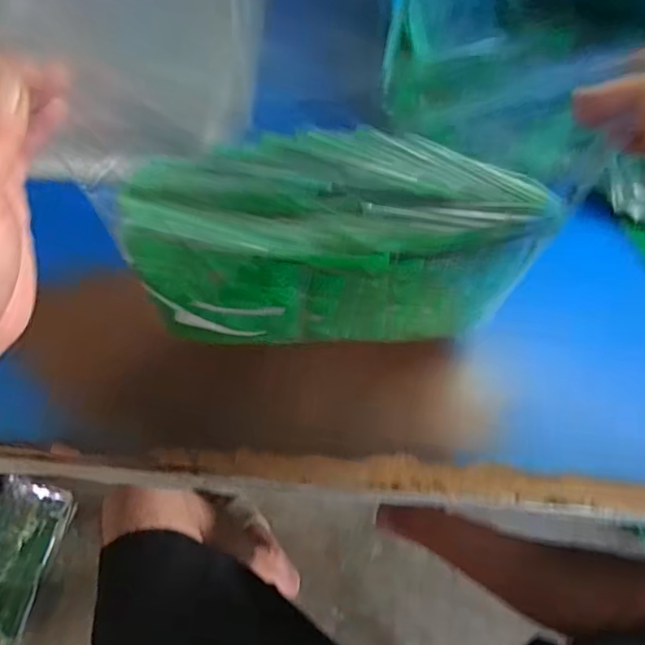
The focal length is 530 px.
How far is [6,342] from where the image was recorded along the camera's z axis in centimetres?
26.5

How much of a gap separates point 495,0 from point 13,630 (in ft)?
4.198

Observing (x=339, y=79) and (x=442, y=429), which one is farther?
(x=339, y=79)

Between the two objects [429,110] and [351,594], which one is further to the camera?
[351,594]

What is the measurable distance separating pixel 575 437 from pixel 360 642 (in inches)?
28.54

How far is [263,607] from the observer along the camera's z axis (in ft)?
1.982

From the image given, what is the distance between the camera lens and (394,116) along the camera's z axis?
57.8 centimetres

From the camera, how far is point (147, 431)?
0.475 meters

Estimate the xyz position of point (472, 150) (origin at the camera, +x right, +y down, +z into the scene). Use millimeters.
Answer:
(159, -182, 565)

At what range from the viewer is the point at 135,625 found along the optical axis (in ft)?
1.907

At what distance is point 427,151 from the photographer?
1.037 ft

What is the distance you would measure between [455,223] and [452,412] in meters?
0.196

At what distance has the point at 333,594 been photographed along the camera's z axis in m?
1.041

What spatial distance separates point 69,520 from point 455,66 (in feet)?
3.505

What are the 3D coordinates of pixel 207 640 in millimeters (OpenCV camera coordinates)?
(-126, 346, 581)

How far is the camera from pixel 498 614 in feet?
3.222

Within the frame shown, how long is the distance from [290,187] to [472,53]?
0.364 metres

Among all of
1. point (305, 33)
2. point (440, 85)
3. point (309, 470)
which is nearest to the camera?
point (309, 470)

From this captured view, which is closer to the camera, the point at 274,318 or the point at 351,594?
the point at 274,318

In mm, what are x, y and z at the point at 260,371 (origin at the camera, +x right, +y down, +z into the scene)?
(-56, 44, 486)

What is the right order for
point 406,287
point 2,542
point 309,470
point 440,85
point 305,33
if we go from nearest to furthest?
point 406,287 → point 309,470 → point 440,85 → point 305,33 → point 2,542

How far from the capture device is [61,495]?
112.0cm

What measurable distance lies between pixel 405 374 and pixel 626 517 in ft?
0.676
